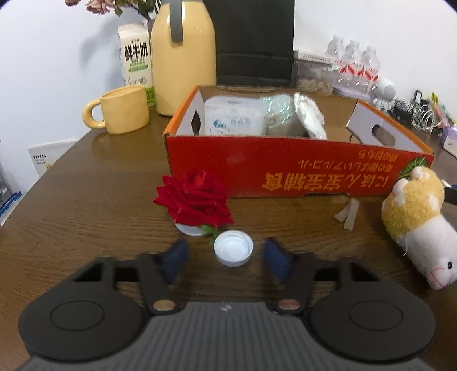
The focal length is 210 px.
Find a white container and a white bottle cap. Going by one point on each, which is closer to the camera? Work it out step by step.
White container: at (233, 120), depth ≈ 20.2 cm
White bottle cap: at (233, 247), depth ≈ 15.7 cm
Depths: 15.7 < 20.2
Closer: white bottle cap
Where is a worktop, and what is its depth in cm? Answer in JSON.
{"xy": [86, 217], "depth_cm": 19.3}
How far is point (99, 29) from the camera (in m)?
0.464
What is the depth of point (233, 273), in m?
0.151
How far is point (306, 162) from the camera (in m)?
0.184
